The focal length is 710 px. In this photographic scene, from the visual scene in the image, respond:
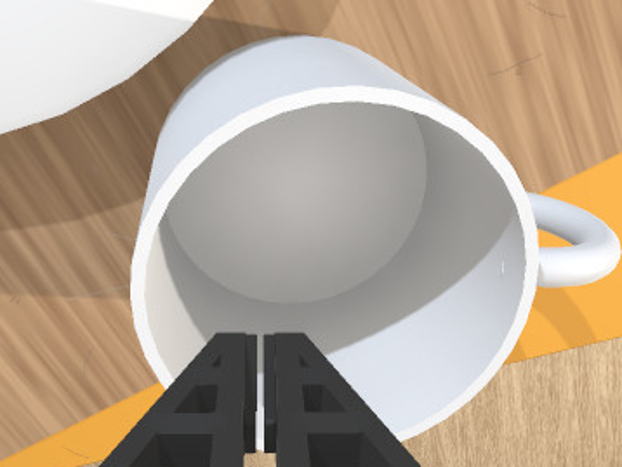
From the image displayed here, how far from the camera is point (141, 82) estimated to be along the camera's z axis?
0.21 meters

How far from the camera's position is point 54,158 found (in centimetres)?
21.5

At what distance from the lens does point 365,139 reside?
0.731 ft

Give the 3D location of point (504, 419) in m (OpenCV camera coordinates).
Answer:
(0.298, 0.286, 1.086)

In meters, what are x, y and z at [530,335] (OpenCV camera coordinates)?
(0.082, 0.038, 0.265)

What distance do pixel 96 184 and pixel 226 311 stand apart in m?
0.06

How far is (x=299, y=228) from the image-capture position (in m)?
0.23

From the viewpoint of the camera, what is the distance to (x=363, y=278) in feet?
0.79

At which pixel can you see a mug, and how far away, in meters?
[346,230], 0.233 meters

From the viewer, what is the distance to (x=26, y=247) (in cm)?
22.4

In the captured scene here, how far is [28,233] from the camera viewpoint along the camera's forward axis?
222mm

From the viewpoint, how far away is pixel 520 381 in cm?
106.2

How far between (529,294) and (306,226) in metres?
0.09
